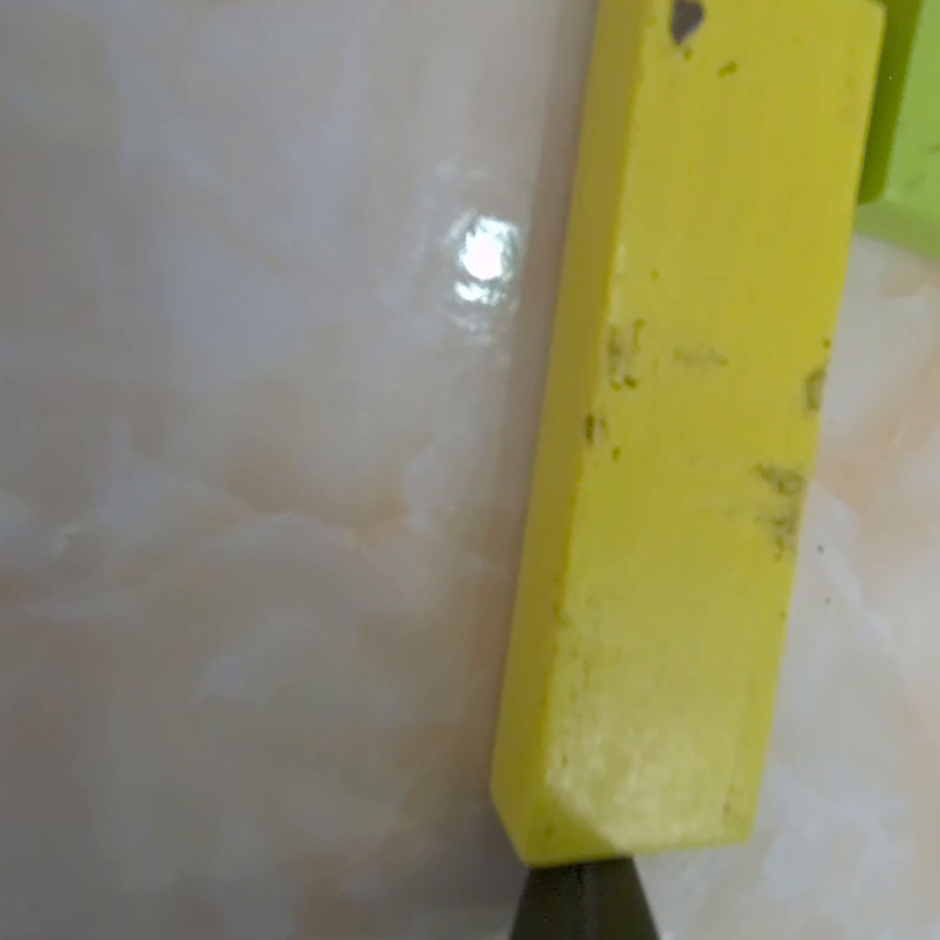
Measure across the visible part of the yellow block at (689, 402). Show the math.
Actual size ≈ 2.9 cm
Opposite edges: (547, 382), (817, 420)
Apparent size = √((817 − 547)² + (420 − 382)²) = 273 px
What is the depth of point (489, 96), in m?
0.082
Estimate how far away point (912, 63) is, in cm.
8.5
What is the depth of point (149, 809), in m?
0.079
